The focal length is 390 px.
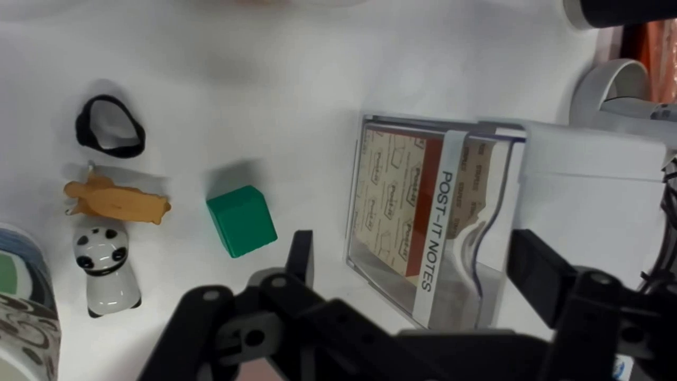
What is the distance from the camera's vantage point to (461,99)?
0.316 meters

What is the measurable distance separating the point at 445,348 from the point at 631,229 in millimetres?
179

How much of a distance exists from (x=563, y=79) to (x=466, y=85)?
12.4 cm

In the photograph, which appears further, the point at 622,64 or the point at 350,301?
the point at 622,64

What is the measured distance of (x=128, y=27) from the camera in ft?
0.651

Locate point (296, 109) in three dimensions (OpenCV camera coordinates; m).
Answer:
(-0.029, -0.055, 0.252)

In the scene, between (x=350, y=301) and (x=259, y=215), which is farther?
(x=350, y=301)

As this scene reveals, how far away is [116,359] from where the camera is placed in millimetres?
237

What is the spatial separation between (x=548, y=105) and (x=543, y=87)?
19 mm

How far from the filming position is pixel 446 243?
0.623 feet

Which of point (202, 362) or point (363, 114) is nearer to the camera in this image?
point (202, 362)

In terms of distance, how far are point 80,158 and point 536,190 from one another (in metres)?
0.223

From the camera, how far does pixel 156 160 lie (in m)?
0.220

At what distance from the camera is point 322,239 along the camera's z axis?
286mm

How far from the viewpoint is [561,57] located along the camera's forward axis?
1.181 ft

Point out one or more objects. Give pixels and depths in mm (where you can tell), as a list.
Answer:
- black ring (84,126)
- clear drawer (394,198)
- green block (243,222): 225 mm

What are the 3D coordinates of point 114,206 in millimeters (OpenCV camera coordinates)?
(-119, 7, 203)

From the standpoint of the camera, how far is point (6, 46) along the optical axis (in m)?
0.178
